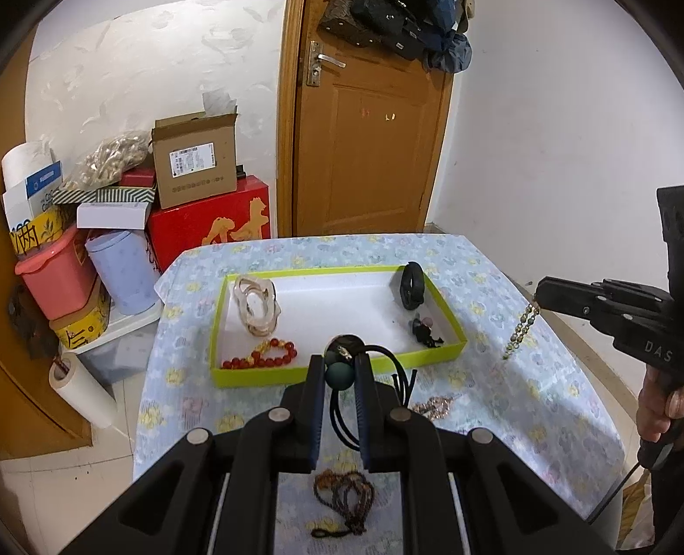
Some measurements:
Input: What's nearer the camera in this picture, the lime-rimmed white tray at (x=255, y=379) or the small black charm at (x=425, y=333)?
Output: the lime-rimmed white tray
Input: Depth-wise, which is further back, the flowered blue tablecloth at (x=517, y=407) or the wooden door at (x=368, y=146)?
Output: the wooden door
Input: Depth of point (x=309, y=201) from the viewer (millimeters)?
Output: 1061 mm
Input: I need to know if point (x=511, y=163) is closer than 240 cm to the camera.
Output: yes
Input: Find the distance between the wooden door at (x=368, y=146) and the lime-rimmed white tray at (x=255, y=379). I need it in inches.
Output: 42.5 in
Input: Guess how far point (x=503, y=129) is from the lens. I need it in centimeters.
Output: 100.8 cm
